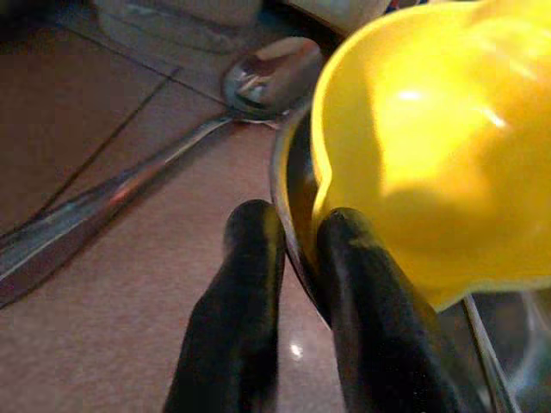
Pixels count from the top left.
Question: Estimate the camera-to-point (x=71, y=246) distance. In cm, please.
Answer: 11.8 centimeters

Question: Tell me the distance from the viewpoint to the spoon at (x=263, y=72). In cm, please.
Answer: 18.3 centimeters

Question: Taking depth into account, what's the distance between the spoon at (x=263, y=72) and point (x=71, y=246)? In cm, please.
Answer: 12.3 centimeters

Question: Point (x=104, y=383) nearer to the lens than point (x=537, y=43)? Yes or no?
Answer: yes

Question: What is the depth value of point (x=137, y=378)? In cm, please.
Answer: 10.2 centimeters

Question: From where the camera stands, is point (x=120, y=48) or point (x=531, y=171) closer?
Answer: point (x=531, y=171)

